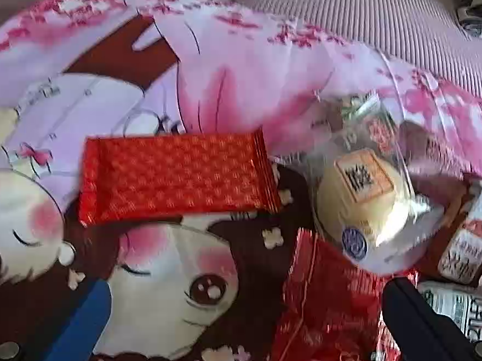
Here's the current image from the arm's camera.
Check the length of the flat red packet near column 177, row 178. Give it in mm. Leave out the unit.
120
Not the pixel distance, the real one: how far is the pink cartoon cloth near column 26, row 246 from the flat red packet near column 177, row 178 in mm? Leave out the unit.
103
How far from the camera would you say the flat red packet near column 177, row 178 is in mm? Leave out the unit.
199
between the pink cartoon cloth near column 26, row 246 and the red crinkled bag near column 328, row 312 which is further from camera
pink cartoon cloth
